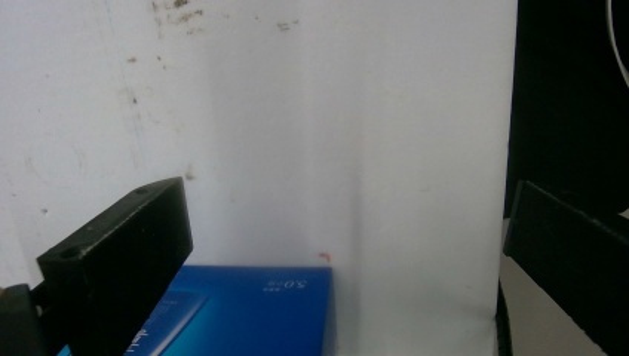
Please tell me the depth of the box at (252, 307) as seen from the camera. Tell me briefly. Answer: Approximately 23.4cm.
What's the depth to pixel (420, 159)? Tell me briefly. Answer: 25.2cm or so.
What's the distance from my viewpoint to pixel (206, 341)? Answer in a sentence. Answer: I'd say 20.4cm.
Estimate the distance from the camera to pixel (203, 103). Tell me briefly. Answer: Roughly 25.9cm.
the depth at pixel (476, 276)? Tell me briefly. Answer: About 27.2cm from the camera.
